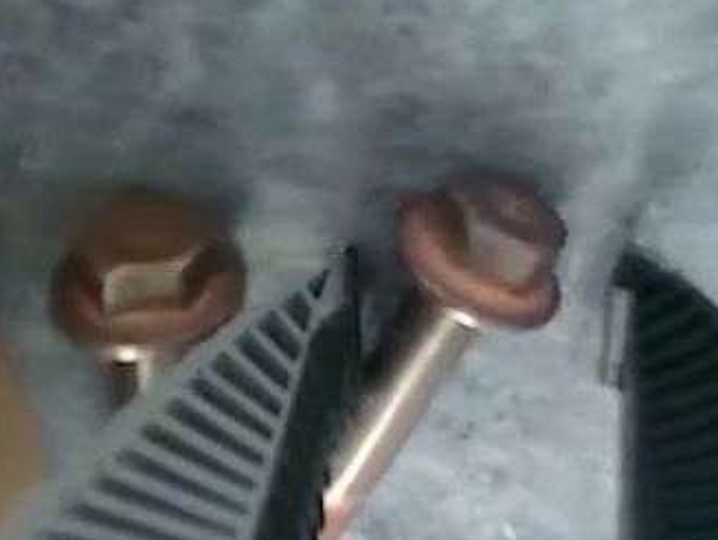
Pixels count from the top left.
[request] Give the depth of the copper-coloured bolt @ x=475, y=244 relative to the camera. No need to be exact.
[reply] Looks like 109 mm.
[request] Estimate the extra distance from the camera to point x=376, y=99 compared with point x=51, y=499. No need to be exact.
[reply] It's 25 mm farther away.
[request] Tell me the distance between the camera and point x=521, y=325. No need to be exact.
[reply] I'd estimate 113 mm.
[request] How far does point x=409, y=135 lie from the point of view of this shot? No need to be exact.
[reply] Its depth is about 120 mm.
[request] Which one is more distant from the lens: point x=236, y=473 or point x=708, y=128?
[reply] Point x=708, y=128 is further away.
[request] What's the range from the camera to point x=146, y=53? No need to be exact.
[reply] Point x=146, y=53 sits about 115 mm away.
[request] How far off is point x=376, y=99 from the copper-coloured bolt @ x=475, y=244? No need to be exact.
[reply] I get 22 mm.
